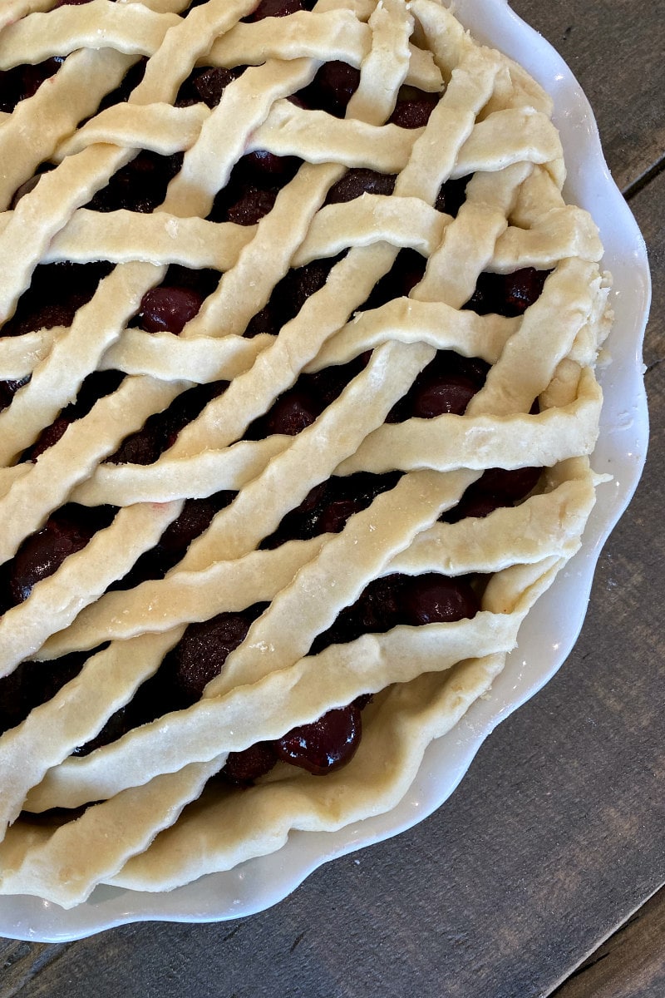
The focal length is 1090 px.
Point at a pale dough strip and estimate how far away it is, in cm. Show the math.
Location: (283, 564)
Endpoints: (36, 655), (590, 508)
Size in the image = sqrt((590 - 36)^2 + (655 - 508)^2) = 573 px
Physical size ≈ 14.5 cm
Distance from the camera = focal length * physical size / size in the image = 1090 * 14.5 / 573 = 27.6 cm
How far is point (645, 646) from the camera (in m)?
0.369
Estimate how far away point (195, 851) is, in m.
0.282
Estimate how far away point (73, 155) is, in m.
0.281
